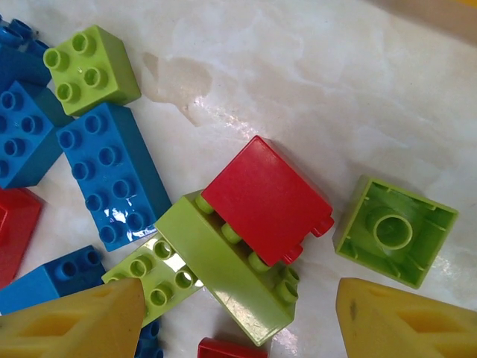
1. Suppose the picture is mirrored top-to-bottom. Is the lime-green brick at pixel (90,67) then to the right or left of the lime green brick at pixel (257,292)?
left
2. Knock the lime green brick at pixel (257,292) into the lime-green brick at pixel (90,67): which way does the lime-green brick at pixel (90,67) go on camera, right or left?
left
